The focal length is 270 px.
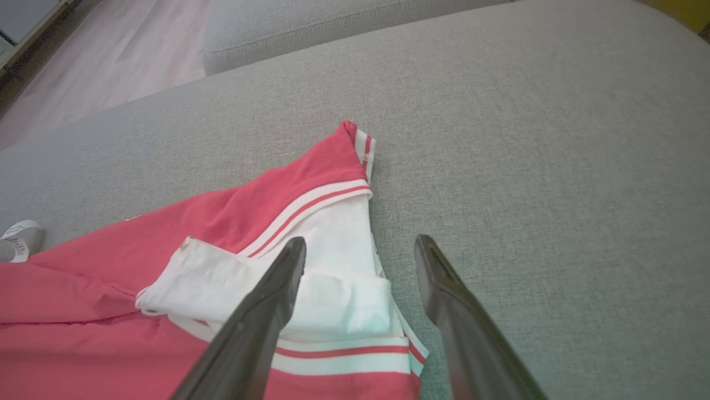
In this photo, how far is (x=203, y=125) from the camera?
0.941ft

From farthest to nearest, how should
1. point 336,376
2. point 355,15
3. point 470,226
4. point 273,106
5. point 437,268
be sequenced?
1. point 355,15
2. point 273,106
3. point 470,226
4. point 336,376
5. point 437,268

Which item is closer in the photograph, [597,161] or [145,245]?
[597,161]

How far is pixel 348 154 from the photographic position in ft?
0.648

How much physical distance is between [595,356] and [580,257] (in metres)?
0.055

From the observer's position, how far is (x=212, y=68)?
0.496 m

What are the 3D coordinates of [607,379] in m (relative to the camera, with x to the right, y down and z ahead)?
(0.133, 0.083, 0.138)

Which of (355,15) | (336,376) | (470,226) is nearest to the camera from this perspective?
(336,376)

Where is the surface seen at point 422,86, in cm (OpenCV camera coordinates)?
(6.2, -12.4, 24.9)

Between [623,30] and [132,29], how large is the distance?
225.3 cm

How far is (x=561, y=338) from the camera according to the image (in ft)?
0.487

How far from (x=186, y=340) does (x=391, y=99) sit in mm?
247

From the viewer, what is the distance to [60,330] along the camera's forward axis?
0.196m

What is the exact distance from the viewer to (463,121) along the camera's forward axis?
0.221 meters

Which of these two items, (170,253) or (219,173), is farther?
(219,173)

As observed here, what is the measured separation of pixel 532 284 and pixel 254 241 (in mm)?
182

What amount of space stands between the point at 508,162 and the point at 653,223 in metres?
0.094

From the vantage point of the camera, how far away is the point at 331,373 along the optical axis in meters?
0.156

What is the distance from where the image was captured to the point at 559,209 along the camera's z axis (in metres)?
0.176

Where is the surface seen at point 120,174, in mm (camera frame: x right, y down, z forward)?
(-247, -51, 280)

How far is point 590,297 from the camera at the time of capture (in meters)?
0.153

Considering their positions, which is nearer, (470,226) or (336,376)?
(336,376)

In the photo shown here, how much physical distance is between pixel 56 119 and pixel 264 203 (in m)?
1.770
